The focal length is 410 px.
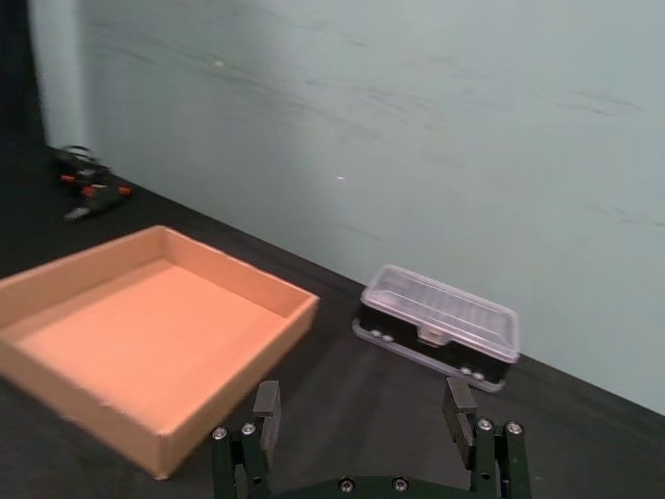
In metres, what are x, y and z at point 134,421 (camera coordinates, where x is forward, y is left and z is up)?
(0.239, 0.116, -0.101)

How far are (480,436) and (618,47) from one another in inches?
24.89

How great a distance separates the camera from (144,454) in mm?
248

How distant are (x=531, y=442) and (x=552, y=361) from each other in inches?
16.83

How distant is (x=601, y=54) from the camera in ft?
1.83

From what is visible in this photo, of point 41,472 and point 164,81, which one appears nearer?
point 41,472

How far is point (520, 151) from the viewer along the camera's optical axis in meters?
0.64

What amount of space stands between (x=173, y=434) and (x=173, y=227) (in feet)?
1.17

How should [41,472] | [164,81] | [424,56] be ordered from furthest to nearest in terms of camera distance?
[164,81] → [424,56] → [41,472]

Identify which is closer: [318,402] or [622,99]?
[318,402]

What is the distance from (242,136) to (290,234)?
0.750ft

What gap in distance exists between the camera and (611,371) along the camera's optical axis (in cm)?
68.3

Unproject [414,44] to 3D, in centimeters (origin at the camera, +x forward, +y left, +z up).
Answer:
(65.8, -13.3, 33.4)

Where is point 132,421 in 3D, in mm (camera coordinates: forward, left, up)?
(239, 118, -101)

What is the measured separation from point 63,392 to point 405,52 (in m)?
0.65

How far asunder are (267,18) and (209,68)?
0.17m

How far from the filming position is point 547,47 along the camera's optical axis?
22.89 inches

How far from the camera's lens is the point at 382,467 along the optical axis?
0.30 metres

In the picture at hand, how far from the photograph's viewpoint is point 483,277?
0.73 meters

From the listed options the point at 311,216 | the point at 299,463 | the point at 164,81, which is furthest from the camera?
the point at 164,81

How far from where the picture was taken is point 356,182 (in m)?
0.78

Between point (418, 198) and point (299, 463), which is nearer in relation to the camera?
point (299, 463)

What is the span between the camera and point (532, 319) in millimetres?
714
